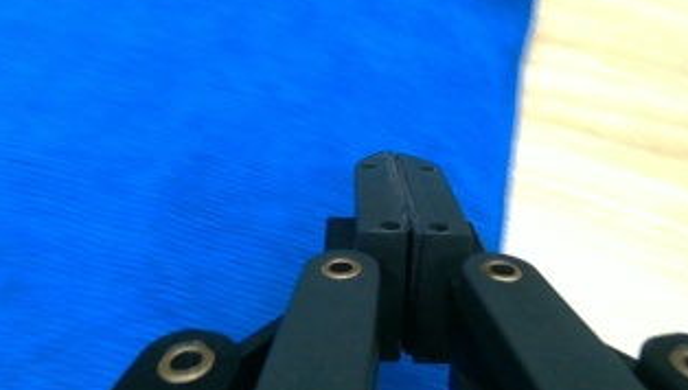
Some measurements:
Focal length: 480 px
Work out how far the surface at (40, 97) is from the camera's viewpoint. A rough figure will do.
16 centimeters
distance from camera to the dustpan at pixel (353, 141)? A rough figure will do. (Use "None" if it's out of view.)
None
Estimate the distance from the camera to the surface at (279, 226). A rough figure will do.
14 centimeters
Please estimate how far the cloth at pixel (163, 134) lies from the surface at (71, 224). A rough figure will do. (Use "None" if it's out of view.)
4 centimeters
